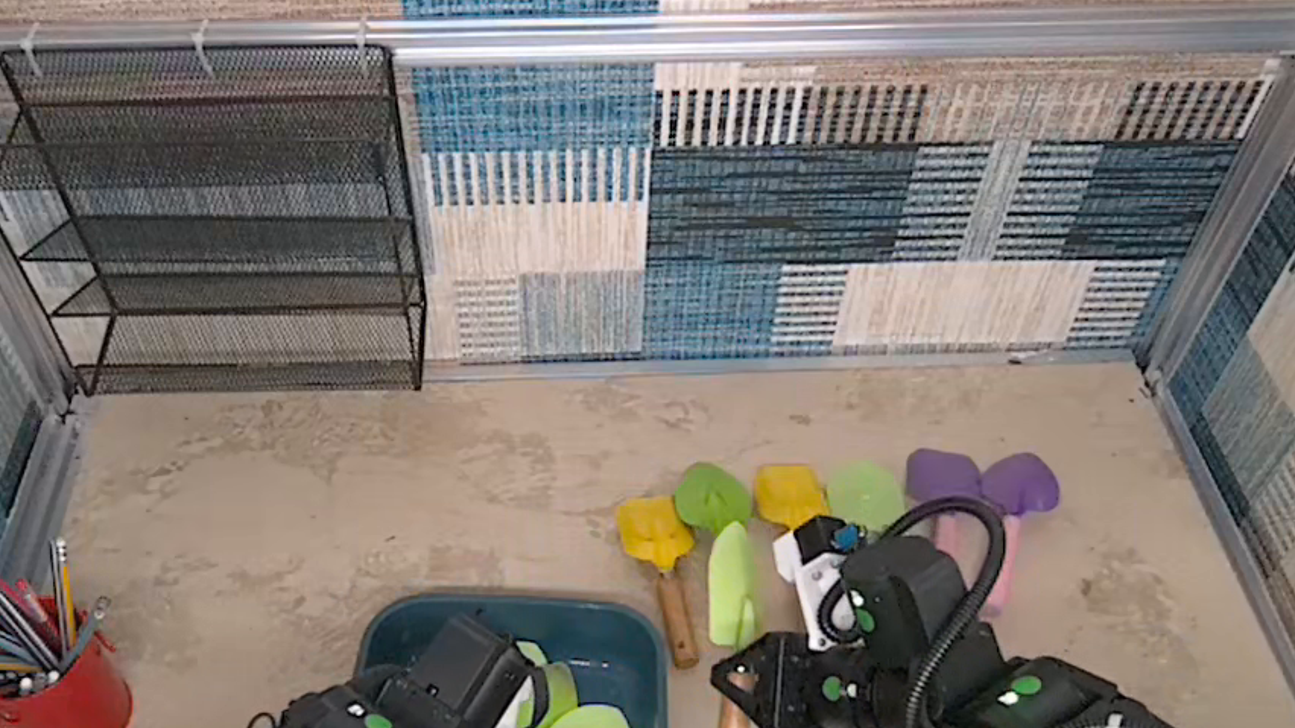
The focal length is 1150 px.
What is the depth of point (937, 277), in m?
1.203
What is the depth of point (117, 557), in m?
1.088
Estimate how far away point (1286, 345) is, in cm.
106.2
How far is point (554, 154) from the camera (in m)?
1.076
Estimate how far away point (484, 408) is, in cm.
120.6
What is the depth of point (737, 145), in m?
1.069
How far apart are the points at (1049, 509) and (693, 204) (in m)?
0.450
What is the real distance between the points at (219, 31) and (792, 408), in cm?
65.1
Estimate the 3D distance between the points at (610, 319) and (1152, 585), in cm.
58.4
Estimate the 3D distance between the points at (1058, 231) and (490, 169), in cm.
57.0
